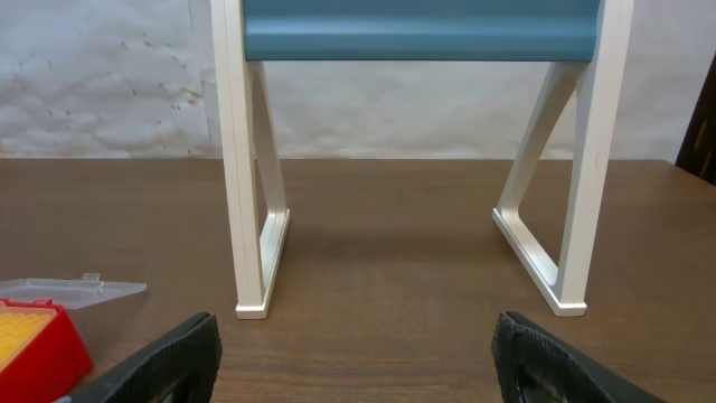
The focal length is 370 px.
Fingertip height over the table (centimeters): 17
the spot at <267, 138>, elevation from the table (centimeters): 12
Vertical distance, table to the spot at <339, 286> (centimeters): 0
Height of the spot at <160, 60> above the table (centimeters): 16
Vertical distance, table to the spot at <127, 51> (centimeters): 17
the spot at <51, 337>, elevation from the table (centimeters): 5
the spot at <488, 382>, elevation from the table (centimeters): 0
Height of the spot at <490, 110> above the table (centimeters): 8
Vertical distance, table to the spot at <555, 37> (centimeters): 22
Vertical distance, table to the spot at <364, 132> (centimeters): 4
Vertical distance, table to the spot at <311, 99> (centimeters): 10
